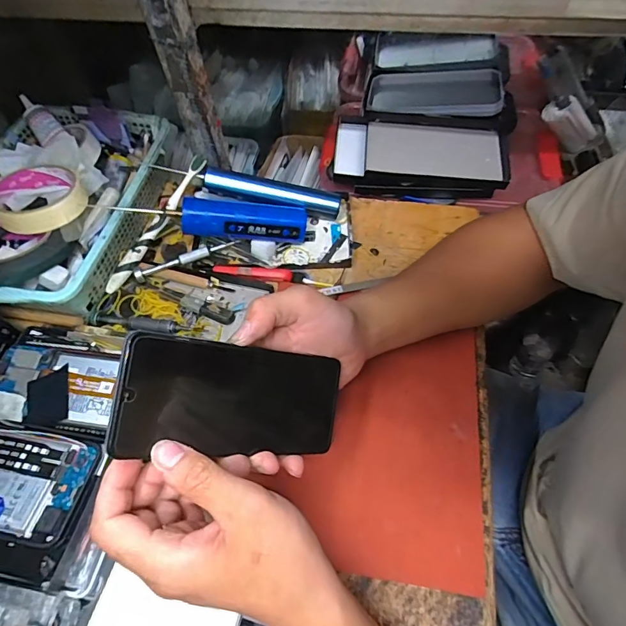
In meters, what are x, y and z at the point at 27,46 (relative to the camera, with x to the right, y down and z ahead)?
(-0.456, -0.425, 0.678)

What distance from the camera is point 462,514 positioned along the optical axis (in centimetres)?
33.8

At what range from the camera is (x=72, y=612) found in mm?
296

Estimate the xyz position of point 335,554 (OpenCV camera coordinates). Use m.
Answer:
(0.017, 0.185, 0.326)

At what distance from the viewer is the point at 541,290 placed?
39.9 centimetres

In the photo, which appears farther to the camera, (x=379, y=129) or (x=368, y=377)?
(x=379, y=129)

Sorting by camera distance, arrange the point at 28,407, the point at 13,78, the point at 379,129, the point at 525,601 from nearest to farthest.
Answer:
the point at 28,407 < the point at 525,601 < the point at 379,129 < the point at 13,78

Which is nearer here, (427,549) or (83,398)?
(427,549)

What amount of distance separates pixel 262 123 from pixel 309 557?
70.6 centimetres

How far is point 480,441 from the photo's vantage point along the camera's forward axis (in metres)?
0.36

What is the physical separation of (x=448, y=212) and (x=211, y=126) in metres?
0.28

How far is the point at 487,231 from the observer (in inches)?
15.29

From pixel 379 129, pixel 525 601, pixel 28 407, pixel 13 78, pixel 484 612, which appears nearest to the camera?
pixel 484 612

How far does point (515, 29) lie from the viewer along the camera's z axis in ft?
1.12

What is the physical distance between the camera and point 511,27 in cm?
34.1

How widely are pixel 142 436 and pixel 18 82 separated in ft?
2.05

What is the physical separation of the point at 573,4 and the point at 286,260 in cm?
32.4

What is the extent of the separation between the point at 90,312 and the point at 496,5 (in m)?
0.45

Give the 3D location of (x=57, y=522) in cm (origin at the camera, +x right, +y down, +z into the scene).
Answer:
(-18.4, 15.1, 30.6)

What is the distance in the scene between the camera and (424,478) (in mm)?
351

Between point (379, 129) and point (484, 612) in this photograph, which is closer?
point (484, 612)

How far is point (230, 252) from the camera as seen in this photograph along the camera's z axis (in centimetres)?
47.9

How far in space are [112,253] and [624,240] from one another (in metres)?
0.46
